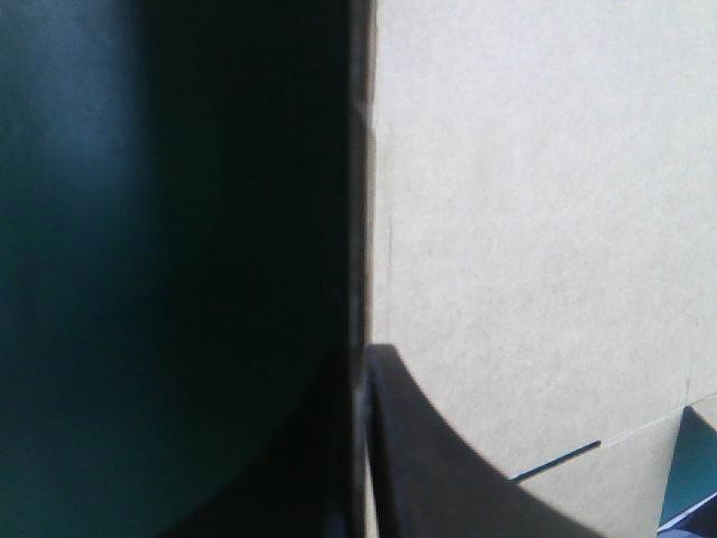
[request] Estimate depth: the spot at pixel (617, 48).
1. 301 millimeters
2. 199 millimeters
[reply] 2. 199 millimeters
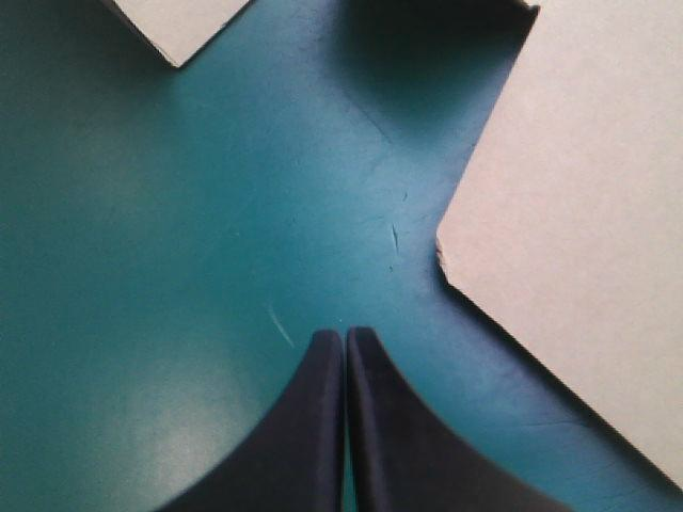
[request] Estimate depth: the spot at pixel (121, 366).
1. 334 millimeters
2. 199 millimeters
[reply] 2. 199 millimeters
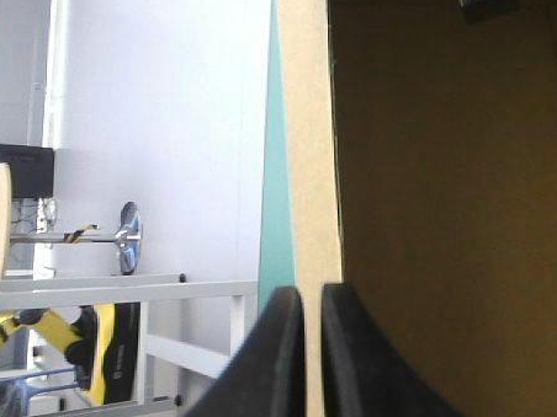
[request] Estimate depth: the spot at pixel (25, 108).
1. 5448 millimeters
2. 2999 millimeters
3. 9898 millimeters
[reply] 1. 5448 millimeters
